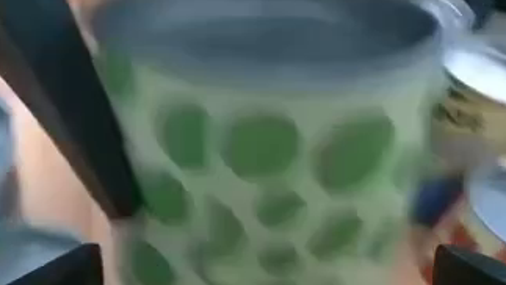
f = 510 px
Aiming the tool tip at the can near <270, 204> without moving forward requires 0.4 cm to the left and 2.6 cm up.
